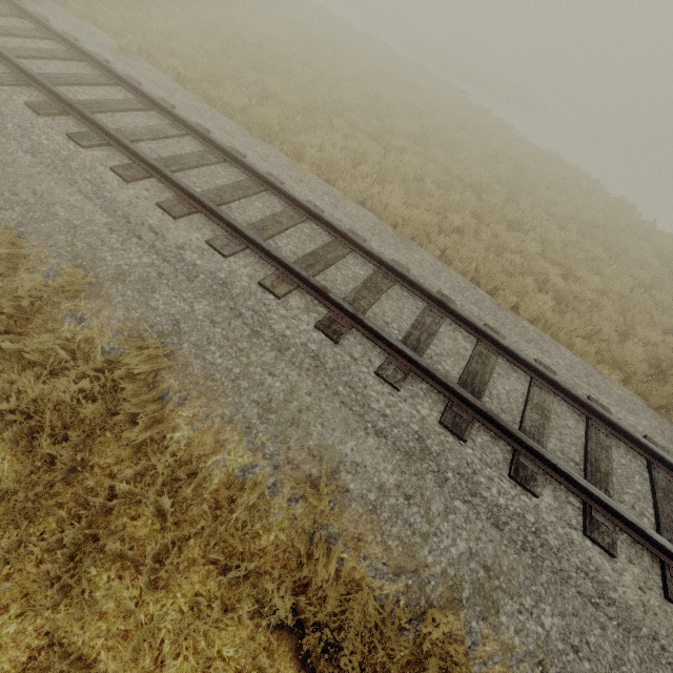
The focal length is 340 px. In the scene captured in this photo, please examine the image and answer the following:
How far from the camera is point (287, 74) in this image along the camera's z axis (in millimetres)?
12797

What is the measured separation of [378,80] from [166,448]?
20.3 metres

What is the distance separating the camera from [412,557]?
10.7 feet

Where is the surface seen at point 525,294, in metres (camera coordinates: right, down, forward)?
(4.26, -0.94, 7.59)

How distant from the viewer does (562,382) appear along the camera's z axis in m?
5.16

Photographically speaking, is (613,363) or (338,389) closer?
(338,389)

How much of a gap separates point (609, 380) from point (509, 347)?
296 centimetres

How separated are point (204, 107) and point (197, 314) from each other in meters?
6.49

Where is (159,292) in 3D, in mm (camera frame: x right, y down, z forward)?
(-2186, -539, 4152)

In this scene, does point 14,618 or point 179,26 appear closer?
point 14,618

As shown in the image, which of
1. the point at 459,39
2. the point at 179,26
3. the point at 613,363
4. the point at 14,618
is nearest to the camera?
the point at 14,618

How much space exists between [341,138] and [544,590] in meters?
10.4

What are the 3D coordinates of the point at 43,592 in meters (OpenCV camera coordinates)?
(-2.30, 2.01, 2.64)

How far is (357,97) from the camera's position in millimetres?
13898

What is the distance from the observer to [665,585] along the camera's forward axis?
375 centimetres

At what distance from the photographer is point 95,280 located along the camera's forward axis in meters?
3.98

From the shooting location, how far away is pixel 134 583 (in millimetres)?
2867

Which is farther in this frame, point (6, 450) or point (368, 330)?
point (368, 330)

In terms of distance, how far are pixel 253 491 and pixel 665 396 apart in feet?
25.0

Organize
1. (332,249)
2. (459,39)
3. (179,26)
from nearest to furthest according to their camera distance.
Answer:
(332,249) → (179,26) → (459,39)

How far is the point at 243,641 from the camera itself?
2.87 m

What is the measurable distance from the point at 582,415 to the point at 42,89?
1025 cm
